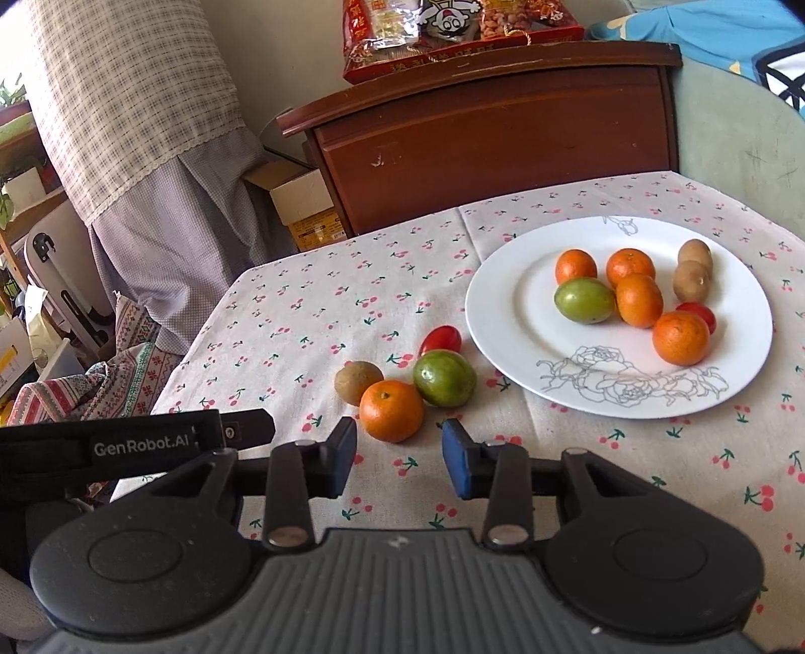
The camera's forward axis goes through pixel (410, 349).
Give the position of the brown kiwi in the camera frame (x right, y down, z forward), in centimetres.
-2.1, 2.3, 20.0
